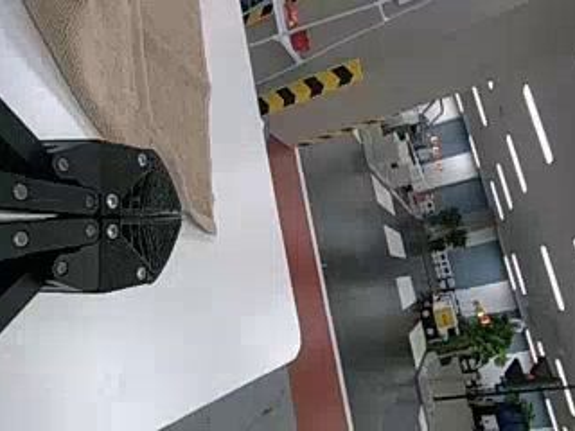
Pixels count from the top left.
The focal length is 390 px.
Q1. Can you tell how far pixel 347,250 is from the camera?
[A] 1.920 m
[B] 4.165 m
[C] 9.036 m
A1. B

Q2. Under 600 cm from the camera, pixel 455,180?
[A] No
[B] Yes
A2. A

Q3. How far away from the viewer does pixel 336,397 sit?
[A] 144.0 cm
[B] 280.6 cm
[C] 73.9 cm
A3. B

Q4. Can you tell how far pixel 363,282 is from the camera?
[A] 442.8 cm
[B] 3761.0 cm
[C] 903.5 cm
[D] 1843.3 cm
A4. A

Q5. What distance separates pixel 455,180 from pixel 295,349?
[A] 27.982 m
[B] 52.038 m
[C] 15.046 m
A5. C

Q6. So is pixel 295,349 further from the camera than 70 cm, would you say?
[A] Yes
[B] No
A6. B

